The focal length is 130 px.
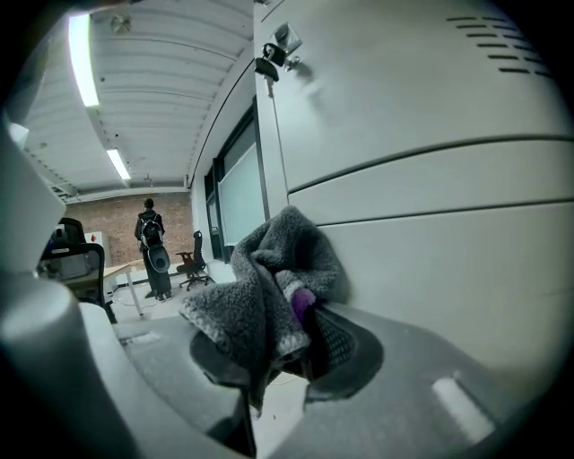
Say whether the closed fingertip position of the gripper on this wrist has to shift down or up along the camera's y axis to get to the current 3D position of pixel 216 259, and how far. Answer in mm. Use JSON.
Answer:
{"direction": "down", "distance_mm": 695}

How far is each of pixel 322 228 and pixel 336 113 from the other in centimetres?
8.0

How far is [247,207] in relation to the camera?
1735 millimetres

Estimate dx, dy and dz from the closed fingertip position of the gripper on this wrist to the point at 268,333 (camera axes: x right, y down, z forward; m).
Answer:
(-0.003, 0.004, -0.044)

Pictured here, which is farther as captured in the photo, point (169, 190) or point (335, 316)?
point (169, 190)

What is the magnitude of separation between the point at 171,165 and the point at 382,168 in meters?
4.195

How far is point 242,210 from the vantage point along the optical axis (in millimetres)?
1835

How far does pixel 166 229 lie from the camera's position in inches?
124.19

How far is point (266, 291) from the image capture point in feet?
0.243

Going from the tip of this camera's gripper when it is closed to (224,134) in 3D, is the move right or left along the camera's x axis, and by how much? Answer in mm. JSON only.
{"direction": "left", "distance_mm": 1059}

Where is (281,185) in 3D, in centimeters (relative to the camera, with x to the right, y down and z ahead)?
(-0.6, -3.9, 11.9)

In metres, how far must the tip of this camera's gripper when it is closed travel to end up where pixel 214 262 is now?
3.216

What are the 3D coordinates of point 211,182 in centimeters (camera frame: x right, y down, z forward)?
(-190.8, -115.2, 303.5)

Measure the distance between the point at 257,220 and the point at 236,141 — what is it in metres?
1.576

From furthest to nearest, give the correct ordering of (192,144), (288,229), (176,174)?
(176,174), (192,144), (288,229)

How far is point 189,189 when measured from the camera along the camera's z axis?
143.45 inches

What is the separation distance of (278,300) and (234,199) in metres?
2.165

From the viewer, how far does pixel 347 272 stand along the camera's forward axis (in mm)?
83

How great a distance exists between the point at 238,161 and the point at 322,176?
6.996ft

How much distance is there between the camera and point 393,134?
0.052 m

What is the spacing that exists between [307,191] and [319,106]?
0.067m

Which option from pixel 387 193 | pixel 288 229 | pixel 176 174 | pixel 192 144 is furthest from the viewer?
pixel 176 174

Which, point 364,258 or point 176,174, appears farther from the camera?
point 176,174

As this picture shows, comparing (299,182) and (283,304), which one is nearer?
(283,304)

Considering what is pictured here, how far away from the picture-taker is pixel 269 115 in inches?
4.69

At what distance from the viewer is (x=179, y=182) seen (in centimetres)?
342.4

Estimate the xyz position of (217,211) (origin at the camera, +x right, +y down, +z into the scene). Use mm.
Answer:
(-1382, -343, 2490)
